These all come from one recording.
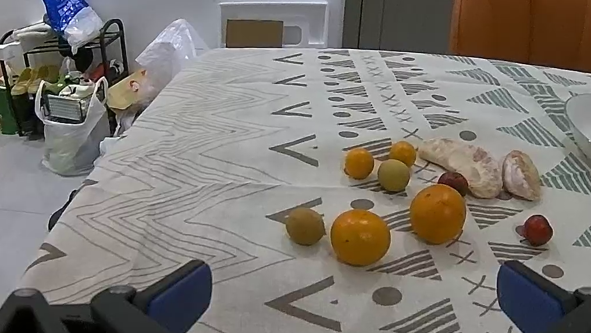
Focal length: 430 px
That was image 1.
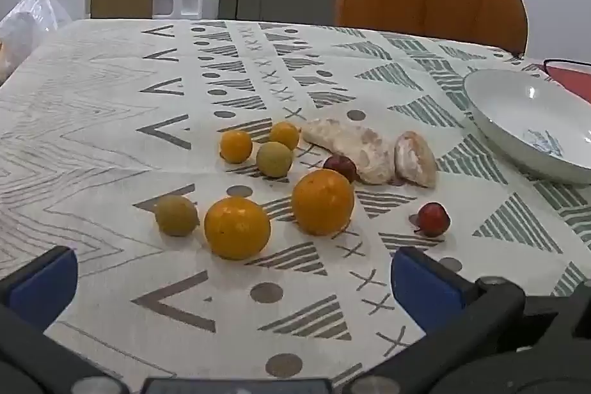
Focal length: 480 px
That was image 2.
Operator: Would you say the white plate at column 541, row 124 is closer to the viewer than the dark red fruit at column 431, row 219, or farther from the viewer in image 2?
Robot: Farther
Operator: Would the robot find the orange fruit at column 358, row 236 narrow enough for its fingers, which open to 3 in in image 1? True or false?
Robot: True
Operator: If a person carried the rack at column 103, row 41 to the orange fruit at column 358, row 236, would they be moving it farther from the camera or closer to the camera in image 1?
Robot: Closer
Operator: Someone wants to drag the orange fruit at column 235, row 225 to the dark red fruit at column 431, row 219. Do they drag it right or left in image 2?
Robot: Right
